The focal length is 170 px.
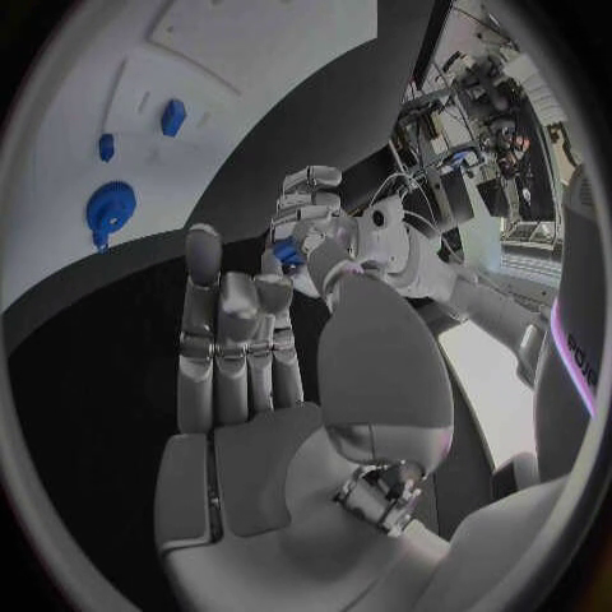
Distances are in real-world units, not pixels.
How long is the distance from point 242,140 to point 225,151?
27 millimetres

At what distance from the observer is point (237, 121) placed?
0.479 feet

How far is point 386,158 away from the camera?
1015mm

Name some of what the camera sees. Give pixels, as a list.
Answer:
- blue gear (109,211)

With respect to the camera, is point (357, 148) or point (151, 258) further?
point (357, 148)

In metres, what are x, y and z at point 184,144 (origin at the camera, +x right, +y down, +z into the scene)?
(-0.124, -0.135, 0.124)

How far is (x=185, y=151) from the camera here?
133 millimetres

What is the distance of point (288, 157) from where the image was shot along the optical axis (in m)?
0.299

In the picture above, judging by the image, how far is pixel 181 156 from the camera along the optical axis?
0.136 meters

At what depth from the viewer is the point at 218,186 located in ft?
0.816

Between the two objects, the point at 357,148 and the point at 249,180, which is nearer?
the point at 249,180

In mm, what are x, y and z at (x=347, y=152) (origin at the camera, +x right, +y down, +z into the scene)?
(126, -344, 401)

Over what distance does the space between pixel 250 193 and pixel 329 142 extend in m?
0.199

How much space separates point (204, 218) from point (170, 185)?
15.4cm

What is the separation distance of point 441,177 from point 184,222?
1.402 metres

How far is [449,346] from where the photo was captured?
5.820 ft

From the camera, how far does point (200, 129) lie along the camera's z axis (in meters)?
0.122

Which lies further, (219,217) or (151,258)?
(219,217)
